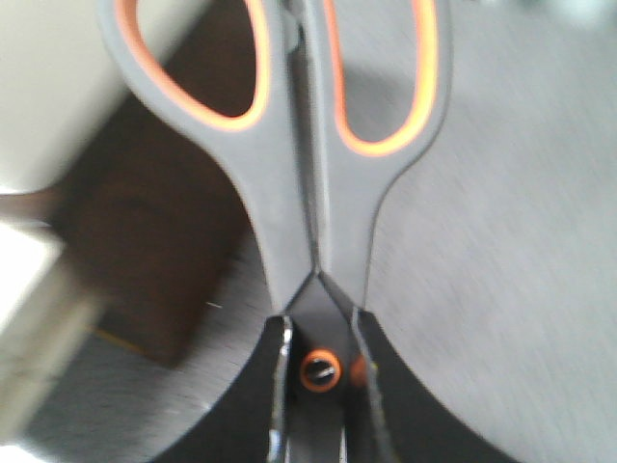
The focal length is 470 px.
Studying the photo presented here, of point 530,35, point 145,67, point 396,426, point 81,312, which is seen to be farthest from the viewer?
point 530,35

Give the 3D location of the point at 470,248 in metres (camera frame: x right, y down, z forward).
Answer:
(0.139, 0.023, 0.414)

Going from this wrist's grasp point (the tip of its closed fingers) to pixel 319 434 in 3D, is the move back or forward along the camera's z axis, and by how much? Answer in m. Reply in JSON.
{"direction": "back", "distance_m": 0.018}

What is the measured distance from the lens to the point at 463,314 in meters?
0.38

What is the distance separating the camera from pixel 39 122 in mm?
182

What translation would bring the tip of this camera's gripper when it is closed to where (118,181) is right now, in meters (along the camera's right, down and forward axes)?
(-0.083, -0.049, 0.085)

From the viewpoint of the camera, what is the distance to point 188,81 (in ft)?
0.76

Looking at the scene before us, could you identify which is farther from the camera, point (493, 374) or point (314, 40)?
point (493, 374)

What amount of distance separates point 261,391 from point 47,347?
0.597ft

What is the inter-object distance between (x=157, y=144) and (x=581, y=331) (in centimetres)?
34.6

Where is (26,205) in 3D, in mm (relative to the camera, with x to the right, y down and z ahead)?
(-107, -6, 178)

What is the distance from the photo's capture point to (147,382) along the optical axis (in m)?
0.34

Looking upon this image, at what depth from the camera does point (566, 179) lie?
45.9cm

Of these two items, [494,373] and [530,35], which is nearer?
[494,373]

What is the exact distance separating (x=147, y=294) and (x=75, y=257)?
5.3 centimetres

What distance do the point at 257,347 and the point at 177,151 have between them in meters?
0.17

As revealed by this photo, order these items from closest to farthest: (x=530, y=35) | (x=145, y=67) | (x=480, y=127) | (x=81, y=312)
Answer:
(x=145, y=67) → (x=81, y=312) → (x=480, y=127) → (x=530, y=35)

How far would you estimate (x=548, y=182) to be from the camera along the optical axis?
457 millimetres

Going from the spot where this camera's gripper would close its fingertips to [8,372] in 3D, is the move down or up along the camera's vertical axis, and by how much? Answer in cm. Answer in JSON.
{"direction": "down", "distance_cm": 3.1}

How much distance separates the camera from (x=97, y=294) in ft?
0.75

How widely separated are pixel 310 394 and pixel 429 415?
3.5 cm

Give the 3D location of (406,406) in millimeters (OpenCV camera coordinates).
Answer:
(13, 26, 68)

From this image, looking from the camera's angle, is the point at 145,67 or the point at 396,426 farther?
the point at 145,67

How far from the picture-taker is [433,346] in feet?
1.19

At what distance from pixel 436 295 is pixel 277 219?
1.052ft

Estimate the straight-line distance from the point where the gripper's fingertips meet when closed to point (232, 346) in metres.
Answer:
0.26

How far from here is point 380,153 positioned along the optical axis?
0.308ft
